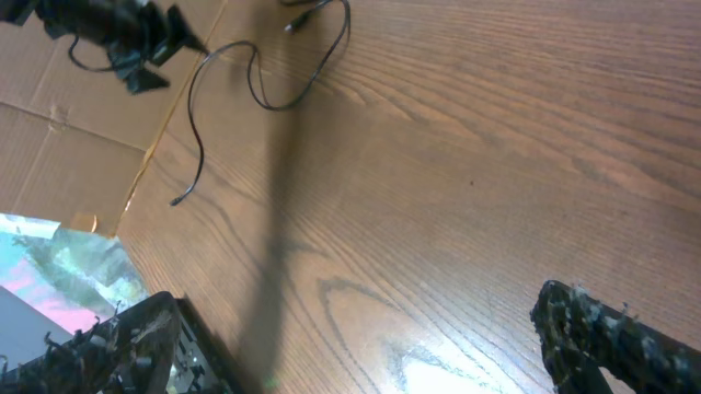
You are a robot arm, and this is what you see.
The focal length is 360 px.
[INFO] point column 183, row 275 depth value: 58.8 centimeters
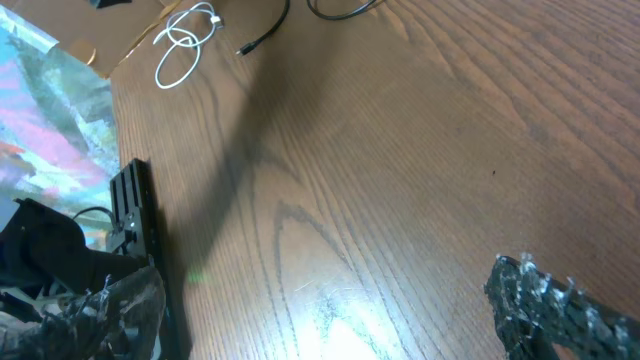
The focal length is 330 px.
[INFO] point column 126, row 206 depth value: 44.9 centimeters
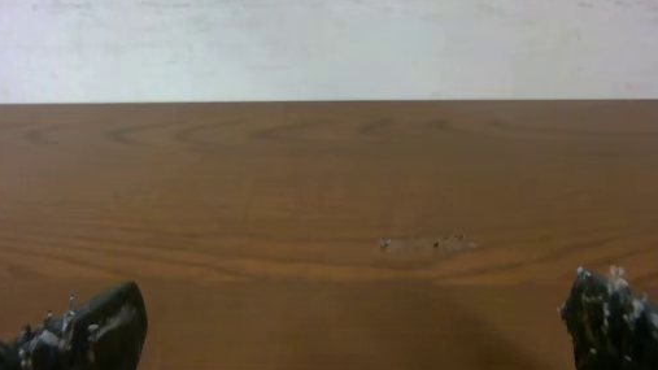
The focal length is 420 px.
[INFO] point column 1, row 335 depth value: 30.1 centimeters
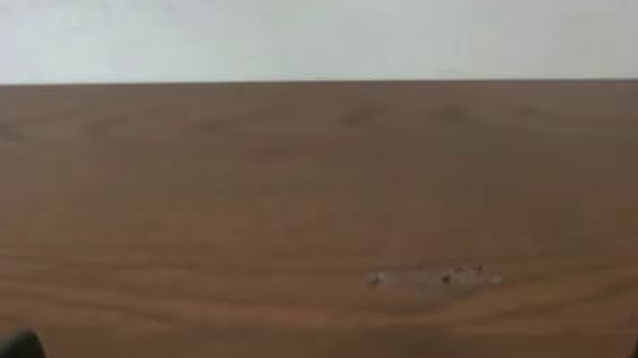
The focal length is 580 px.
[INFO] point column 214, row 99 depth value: 57.9 centimeters
